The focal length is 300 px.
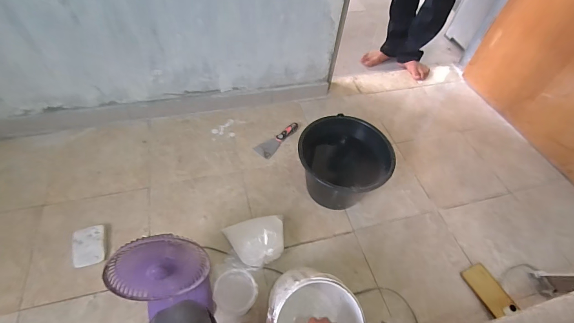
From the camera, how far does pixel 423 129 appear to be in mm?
1193

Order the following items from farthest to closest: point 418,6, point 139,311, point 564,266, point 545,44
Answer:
point 418,6 → point 545,44 → point 564,266 → point 139,311

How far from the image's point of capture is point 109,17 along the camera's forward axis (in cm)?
81.7

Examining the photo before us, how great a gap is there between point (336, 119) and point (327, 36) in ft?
1.125

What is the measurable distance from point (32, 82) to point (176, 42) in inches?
17.00

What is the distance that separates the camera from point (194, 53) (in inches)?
38.02

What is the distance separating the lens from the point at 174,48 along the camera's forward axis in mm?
927

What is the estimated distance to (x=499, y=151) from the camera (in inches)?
43.87

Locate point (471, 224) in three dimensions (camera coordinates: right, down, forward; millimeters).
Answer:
(575, 196, 928)

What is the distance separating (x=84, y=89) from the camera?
3.091 feet

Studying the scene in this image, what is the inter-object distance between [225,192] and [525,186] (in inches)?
40.29

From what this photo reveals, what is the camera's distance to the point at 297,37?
3.335ft

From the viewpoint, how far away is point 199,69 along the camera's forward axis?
3.305 feet

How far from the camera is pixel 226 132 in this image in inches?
42.74

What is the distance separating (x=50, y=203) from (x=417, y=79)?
1448mm

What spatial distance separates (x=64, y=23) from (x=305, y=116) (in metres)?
0.793

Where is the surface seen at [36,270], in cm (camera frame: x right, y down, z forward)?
(-63.2, 27.5, 74.4)

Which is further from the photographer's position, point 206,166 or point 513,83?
point 513,83

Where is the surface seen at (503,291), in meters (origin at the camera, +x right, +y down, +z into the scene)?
(0.584, 0.350, 0.804)

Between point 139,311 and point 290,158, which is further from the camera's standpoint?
point 290,158

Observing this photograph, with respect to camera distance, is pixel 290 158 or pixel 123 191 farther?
pixel 290 158

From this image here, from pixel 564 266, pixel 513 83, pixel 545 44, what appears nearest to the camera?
pixel 564 266

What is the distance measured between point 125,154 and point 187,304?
0.649m
